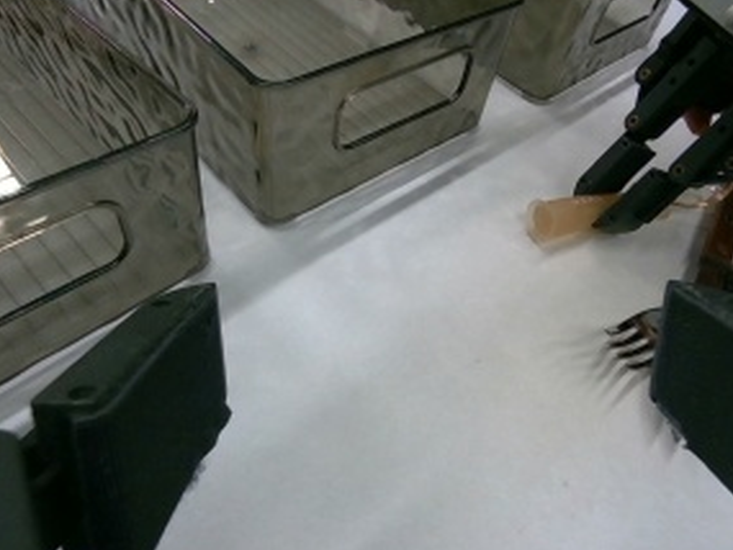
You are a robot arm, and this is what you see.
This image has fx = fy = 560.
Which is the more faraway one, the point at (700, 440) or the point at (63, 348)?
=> point at (63, 348)
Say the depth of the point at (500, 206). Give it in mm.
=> 286
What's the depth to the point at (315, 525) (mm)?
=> 182
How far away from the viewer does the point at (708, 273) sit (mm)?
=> 262
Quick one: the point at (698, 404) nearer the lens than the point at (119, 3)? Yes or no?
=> yes
